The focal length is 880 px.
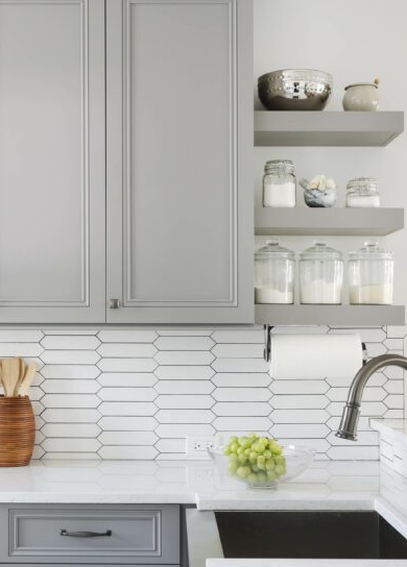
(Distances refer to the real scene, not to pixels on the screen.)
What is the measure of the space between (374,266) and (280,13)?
3.16 feet

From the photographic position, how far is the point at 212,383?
3.06m

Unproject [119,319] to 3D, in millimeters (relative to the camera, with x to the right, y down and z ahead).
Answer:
(-258, 111, 2702)

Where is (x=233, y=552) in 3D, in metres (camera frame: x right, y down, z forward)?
(0.08, 0.74, 2.38)

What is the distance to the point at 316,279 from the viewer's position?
2.85m

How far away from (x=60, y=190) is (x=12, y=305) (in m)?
0.39

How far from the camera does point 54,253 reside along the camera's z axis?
271cm

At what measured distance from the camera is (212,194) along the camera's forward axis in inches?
108

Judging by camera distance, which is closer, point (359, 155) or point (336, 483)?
point (336, 483)

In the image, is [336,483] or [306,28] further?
[306,28]

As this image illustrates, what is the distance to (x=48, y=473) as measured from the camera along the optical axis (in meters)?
2.72

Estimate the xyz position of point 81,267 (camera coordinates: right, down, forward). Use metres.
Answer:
(-0.37, -0.05, 2.71)

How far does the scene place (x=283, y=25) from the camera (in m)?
3.15

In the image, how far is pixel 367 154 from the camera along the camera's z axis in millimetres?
3119

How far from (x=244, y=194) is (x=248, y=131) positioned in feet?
0.63

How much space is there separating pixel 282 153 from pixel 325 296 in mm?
564

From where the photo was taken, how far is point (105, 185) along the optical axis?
2723mm

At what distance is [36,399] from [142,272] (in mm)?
657

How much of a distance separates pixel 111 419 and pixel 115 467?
214 millimetres

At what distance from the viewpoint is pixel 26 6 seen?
108 inches
